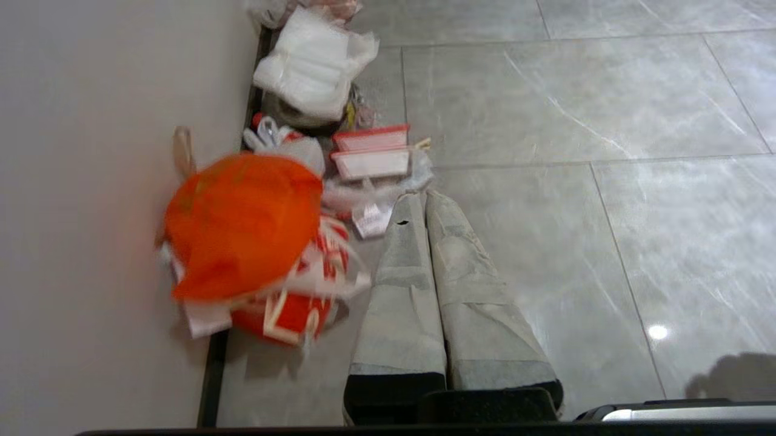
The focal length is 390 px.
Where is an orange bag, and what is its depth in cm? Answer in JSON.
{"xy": [244, 209], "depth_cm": 49.4}
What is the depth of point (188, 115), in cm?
64.7
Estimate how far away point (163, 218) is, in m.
0.560
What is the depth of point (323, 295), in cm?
57.3
